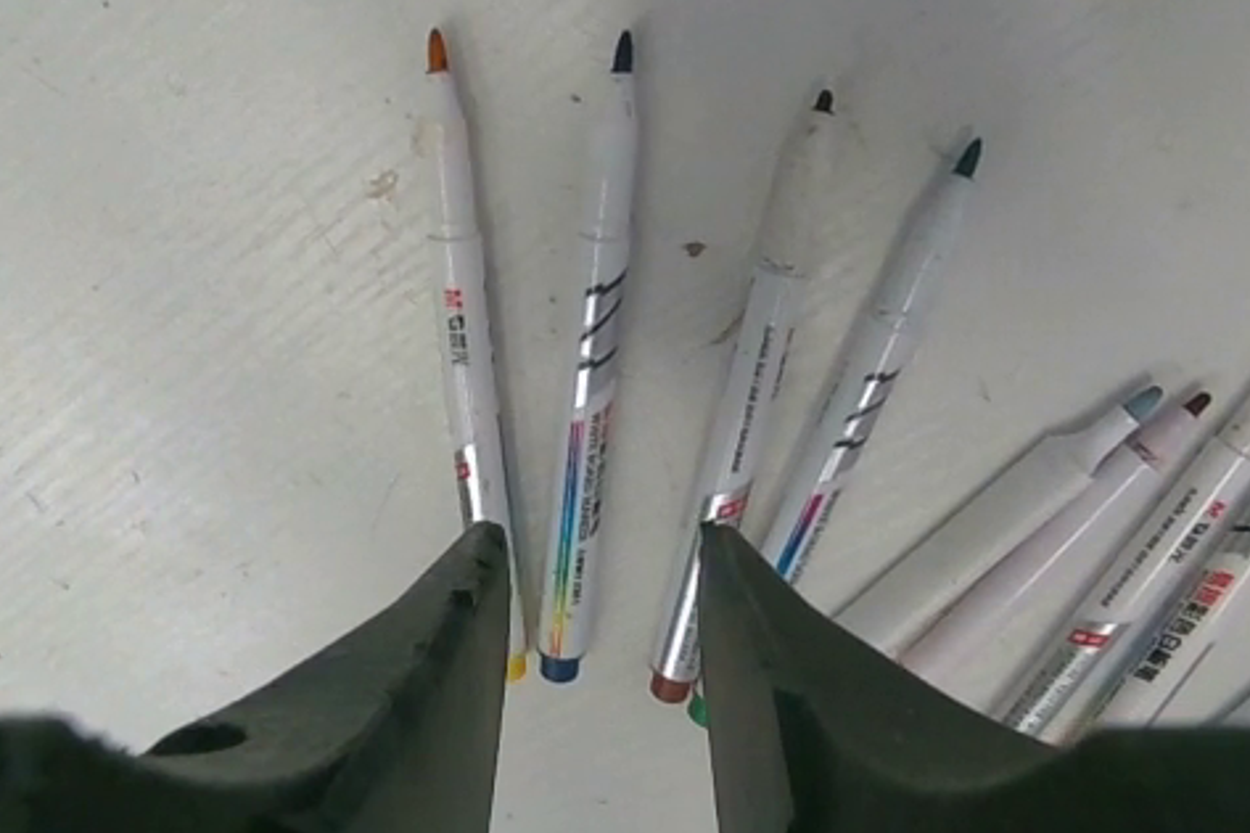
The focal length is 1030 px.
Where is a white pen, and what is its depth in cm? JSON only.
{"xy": [614, 149], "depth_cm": 18.6}
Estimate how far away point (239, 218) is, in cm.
19.9
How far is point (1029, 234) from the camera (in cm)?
19.2
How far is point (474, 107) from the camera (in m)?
0.188
